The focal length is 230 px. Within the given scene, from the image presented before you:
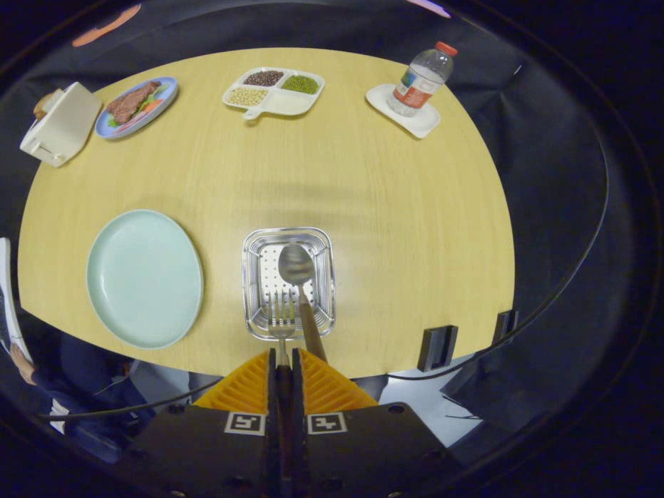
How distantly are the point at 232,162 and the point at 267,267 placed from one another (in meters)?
0.180

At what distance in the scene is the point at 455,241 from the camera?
13.18 inches

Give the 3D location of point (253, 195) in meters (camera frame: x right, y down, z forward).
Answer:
(-0.101, -0.081, 0.283)

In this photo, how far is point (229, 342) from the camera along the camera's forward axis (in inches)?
10.10

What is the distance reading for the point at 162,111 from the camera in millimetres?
264

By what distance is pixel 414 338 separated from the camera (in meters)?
0.303

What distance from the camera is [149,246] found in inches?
9.25

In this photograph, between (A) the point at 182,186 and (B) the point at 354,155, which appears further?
(B) the point at 354,155

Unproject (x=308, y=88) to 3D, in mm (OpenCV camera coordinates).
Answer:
(-24, -326, 310)

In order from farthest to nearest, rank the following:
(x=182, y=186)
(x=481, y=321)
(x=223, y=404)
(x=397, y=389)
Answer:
(x=397, y=389)
(x=481, y=321)
(x=182, y=186)
(x=223, y=404)

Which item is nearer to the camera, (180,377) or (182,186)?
(182,186)

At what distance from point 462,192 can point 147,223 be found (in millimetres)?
500

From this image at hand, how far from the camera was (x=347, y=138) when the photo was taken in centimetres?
32.0

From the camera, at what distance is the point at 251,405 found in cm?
7.2

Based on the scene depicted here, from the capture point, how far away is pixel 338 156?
12.30 inches

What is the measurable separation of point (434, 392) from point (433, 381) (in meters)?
0.132

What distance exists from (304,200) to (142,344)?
32.6cm

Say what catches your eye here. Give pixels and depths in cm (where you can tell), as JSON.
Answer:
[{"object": "tabletop", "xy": [399, 205], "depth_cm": 32.1}, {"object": "plate", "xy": [143, 279], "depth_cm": 23.0}, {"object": "fork", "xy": [281, 321]}, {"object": "wire cutlery holder", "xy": [289, 282]}]
